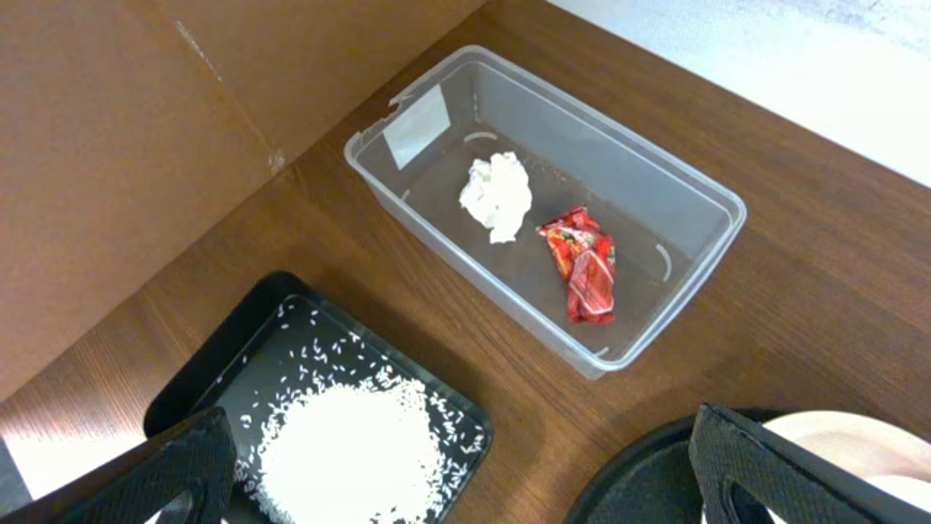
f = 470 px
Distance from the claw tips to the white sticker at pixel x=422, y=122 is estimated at 44.7 cm.
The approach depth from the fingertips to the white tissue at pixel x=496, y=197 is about 38.4 cm.
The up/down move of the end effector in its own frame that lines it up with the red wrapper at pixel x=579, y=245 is 11.0 cm down.
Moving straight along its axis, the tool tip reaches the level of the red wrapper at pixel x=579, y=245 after 34.1 cm.
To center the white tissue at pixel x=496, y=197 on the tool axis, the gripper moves 2.8 cm to the right and 7.7 cm down.
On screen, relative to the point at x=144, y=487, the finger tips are higher.
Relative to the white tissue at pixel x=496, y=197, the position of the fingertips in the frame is lower.
